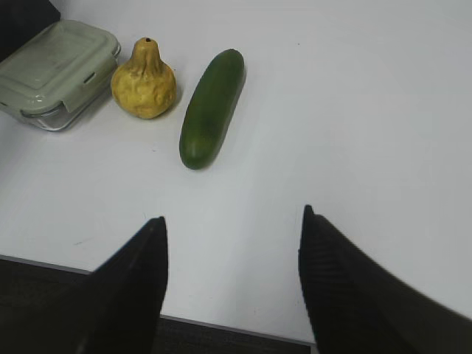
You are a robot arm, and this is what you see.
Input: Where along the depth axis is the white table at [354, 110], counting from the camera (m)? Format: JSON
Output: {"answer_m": 0.44}
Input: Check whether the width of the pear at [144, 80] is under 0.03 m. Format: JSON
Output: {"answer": false}
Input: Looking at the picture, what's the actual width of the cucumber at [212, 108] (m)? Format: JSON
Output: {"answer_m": 0.05}
